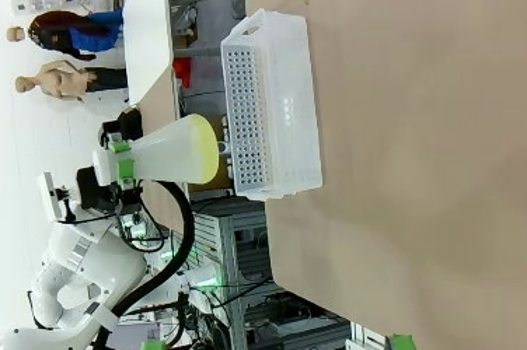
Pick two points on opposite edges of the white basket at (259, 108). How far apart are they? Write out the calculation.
True size ≈ 28.3 cm
Edges: (262, 10), (279, 197)
Size in pixels = √((279 - 262)² + (197 - 10)²) = 188 px
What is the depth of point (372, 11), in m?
0.582
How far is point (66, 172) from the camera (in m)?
3.770
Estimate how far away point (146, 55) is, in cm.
198.2
